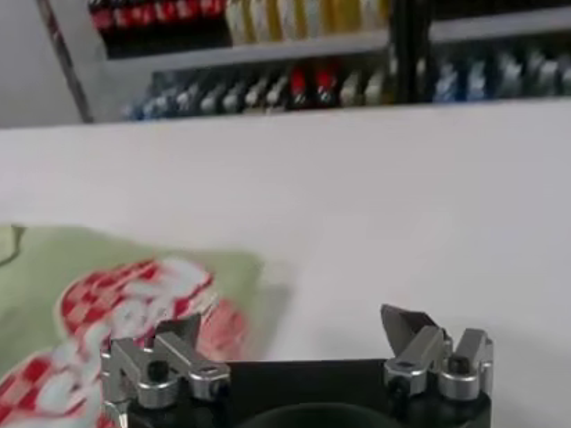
range the point at (15, 240) to the point at (130, 215) (cm):
10.9
the point at (456, 0) observed depth (cm):
112.2
additional distance the point at (477, 0) beyond the point at (543, 236) (cm):
78.6
farther one between the point at (15, 63) and the point at (168, 154):
point at (15, 63)
depth at the point at (15, 240) (cm):
42.6
the point at (130, 215) distance to camera (cm):
43.7
